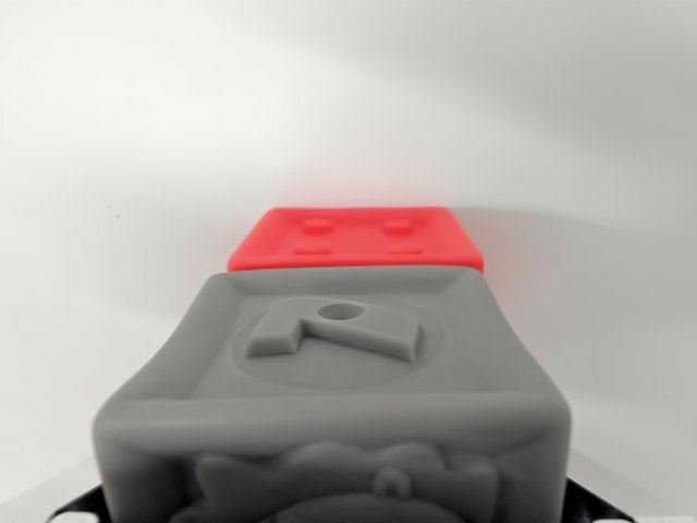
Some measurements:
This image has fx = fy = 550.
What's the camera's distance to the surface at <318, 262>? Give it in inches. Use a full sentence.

In this image, the depth of the surface at <318, 262> is roughly 4.7 in.

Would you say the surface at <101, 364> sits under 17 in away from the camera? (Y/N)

Y

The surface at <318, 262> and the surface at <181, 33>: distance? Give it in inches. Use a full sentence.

Taking depth into account, the surface at <318, 262> and the surface at <181, 33> are 3.3 in apart.

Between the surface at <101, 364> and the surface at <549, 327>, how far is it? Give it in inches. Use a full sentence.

Taking depth into account, the surface at <549, 327> and the surface at <101, 364> are 5.7 in apart.

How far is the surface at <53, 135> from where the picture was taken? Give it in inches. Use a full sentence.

The z-distance from the camera to the surface at <53, 135> is 6.4 in.

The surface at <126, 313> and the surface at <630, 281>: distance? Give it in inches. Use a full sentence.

The surface at <630, 281> lies at a distance from the surface at <126, 313> of about 6.2 in.

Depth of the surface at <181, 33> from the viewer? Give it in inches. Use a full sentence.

Relative to the camera, the surface at <181, 33> sits at a depth of 6.1 in.

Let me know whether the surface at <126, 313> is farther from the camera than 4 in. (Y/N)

Y

